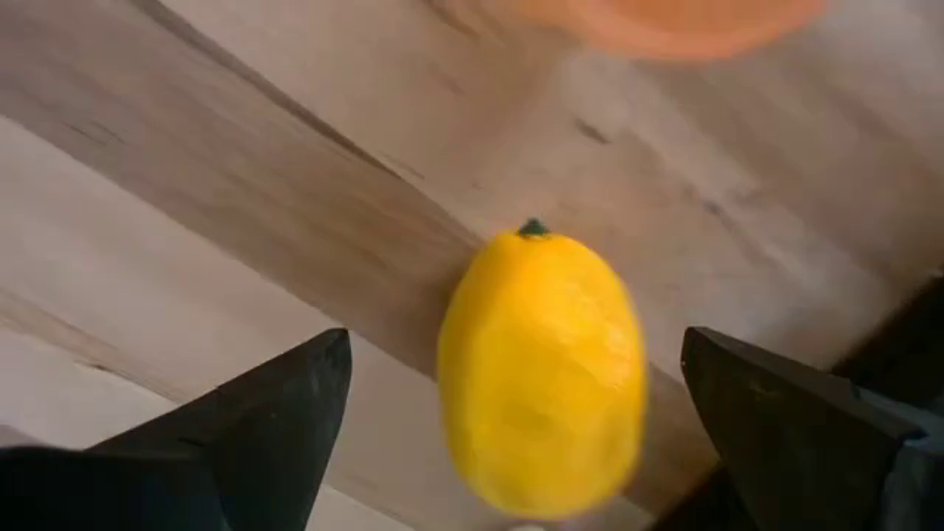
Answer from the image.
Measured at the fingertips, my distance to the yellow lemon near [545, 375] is 13 millimetres.
